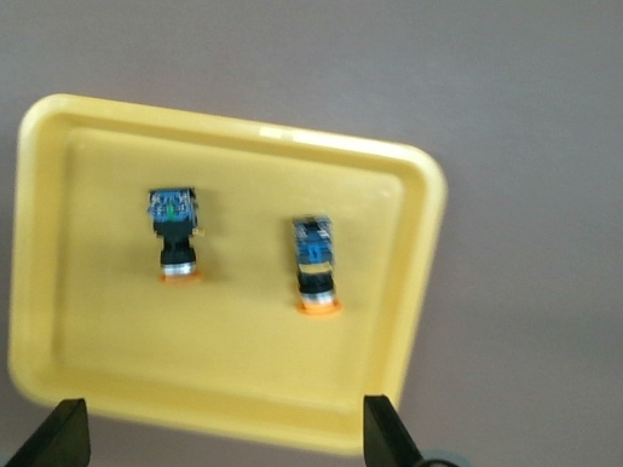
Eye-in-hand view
Along the gripper's pointing direction, would the yellow tray seen at column 218, row 353 lie beyond a 30 centimeters advance? Answer in JSON.
Answer:
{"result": false}
From the jaws, how far left or right is the yellow tray seen at column 218, row 353 (cm)? Answer in JSON. Positive means right.
Answer:
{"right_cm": -2.1}
